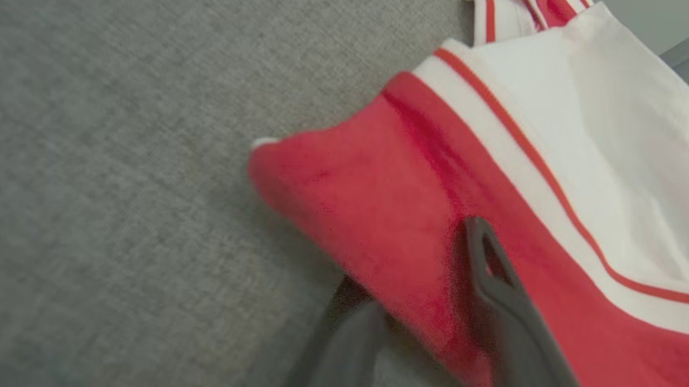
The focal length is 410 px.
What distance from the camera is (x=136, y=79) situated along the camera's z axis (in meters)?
0.093

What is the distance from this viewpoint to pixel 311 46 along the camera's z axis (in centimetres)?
11.6

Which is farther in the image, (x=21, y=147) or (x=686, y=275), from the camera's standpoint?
(x=686, y=275)

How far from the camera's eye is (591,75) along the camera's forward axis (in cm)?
14.7

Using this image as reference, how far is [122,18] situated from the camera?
0.097m

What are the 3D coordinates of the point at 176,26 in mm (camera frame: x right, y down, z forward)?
(-38, -38, 101)

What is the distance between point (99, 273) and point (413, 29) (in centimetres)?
11.5

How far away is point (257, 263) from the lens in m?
0.089

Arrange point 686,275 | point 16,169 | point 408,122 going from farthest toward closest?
point 686,275 → point 408,122 → point 16,169

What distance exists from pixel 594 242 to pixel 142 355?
12.4cm

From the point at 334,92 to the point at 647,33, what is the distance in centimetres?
61.1

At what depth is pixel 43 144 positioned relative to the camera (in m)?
0.082

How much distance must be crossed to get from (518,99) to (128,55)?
9.8 centimetres

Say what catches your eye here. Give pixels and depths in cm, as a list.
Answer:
- garment (386, 196): 9.1 cm

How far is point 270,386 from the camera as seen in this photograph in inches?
3.22

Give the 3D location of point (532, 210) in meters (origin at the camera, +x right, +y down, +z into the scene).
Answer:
(0.052, 0.004, 0.106)

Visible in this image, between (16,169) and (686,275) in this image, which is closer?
(16,169)

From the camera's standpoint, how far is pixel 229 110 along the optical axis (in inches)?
3.89
